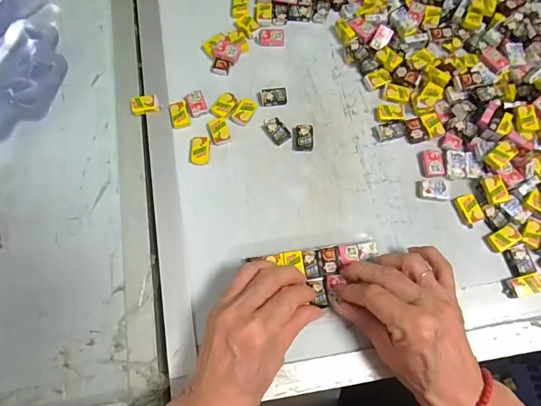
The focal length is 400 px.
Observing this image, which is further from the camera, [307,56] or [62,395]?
[307,56]

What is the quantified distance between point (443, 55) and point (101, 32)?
1.243 ft

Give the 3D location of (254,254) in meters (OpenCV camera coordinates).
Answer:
(-0.015, 0.046, 0.361)

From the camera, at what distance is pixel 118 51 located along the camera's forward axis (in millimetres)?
444

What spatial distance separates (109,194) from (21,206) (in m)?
0.085

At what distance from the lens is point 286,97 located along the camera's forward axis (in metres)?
0.410

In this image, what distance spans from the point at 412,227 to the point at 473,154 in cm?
9.6

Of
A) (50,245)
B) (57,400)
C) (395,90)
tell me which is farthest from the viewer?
(395,90)

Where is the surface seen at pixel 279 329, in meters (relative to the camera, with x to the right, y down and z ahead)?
(0.007, 0.091, 0.286)

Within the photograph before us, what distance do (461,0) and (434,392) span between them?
402 millimetres

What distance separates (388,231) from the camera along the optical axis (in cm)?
37.1

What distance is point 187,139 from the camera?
401 millimetres

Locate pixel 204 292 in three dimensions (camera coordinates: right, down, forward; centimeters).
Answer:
(-5.8, 7.9, 35.3)

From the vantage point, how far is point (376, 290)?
29.8cm

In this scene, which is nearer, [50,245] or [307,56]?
[50,245]

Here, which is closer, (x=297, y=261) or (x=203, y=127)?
(x=297, y=261)

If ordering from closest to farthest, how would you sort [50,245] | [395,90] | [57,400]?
[57,400] → [50,245] → [395,90]

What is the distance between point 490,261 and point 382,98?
189 millimetres

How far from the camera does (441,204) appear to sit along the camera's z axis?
0.374 m

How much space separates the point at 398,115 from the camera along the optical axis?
400 millimetres

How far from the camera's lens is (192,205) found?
379 mm

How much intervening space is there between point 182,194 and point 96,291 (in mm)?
116

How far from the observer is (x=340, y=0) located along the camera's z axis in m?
0.449
